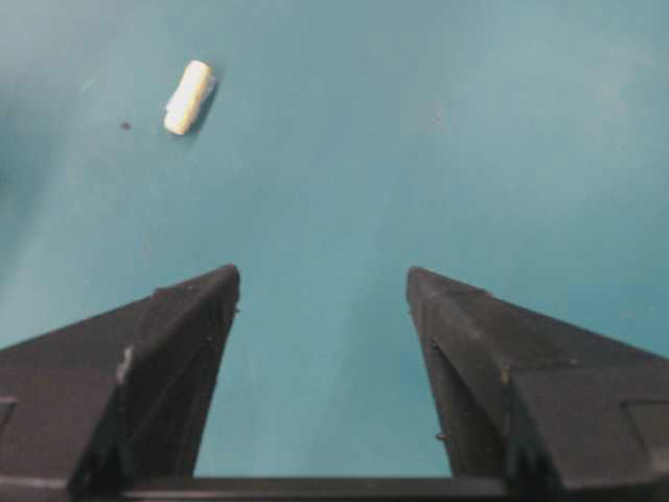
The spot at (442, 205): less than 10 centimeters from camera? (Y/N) N
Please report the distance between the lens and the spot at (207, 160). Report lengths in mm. approximately 221 millimeters
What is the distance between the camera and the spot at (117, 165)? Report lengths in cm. approximately 21.7 centimeters
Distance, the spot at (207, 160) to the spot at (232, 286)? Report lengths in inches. approximately 3.3 inches
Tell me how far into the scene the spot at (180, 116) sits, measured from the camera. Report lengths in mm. approximately 214 millimeters
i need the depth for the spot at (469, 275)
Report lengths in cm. approximately 23.0 centimeters
